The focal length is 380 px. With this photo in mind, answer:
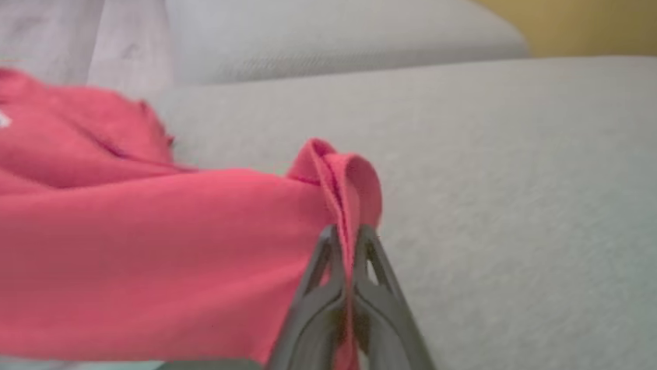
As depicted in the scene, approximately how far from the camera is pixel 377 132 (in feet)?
0.884

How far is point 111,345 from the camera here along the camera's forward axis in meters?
0.119

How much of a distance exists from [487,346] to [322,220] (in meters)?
0.085

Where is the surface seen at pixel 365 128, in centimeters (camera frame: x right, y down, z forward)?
(2.7, -4.0, 27.3)

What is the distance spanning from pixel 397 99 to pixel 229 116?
134mm

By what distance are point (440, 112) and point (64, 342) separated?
269 millimetres

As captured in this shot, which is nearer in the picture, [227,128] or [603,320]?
[603,320]

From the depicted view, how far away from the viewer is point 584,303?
0.164 metres

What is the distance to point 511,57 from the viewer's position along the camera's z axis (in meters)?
0.647

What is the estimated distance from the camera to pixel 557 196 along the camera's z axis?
21.9 cm

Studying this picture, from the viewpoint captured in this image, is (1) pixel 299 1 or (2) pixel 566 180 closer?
(2) pixel 566 180

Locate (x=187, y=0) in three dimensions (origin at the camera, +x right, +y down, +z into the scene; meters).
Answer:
(-0.247, -0.324, 0.696)

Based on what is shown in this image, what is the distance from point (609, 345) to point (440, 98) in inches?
8.71

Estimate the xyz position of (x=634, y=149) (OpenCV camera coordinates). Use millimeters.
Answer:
(229, -27, 270)

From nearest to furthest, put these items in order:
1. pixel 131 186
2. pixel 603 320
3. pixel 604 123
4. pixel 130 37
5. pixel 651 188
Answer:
1. pixel 131 186
2. pixel 603 320
3. pixel 651 188
4. pixel 604 123
5. pixel 130 37

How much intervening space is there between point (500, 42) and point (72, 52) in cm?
134.7

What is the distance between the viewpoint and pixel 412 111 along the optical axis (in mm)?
297

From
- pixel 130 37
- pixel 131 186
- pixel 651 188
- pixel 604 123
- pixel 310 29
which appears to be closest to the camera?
pixel 131 186

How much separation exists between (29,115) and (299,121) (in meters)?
0.155

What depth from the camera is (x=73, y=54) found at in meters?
1.297

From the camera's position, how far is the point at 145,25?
60.67 inches

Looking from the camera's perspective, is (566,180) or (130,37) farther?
(130,37)

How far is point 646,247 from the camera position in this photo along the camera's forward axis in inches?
7.54
